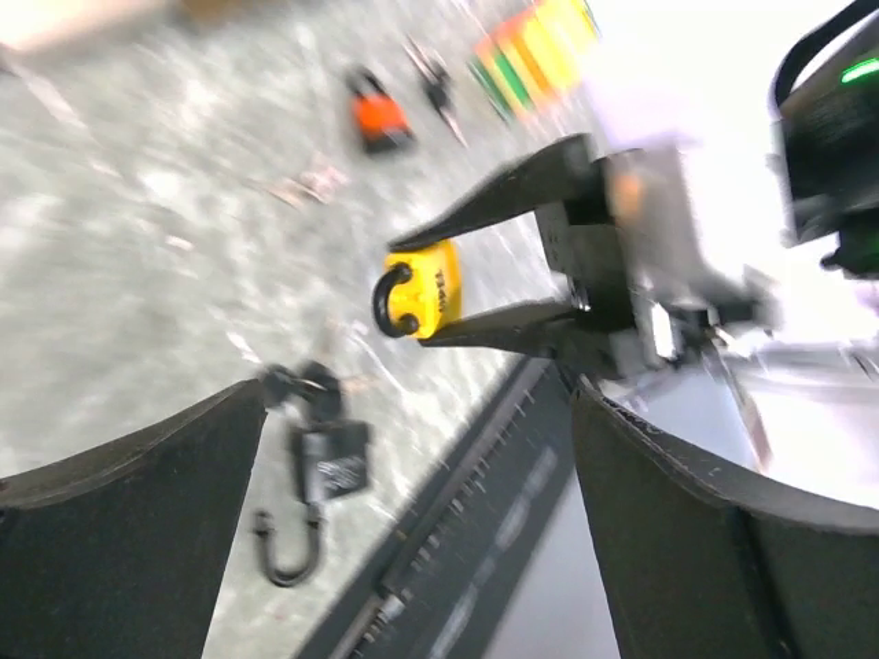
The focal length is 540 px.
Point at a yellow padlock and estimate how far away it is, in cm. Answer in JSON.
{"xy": [416, 295], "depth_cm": 26.7}
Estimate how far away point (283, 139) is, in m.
0.394
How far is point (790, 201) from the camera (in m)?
0.213
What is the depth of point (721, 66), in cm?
65.7
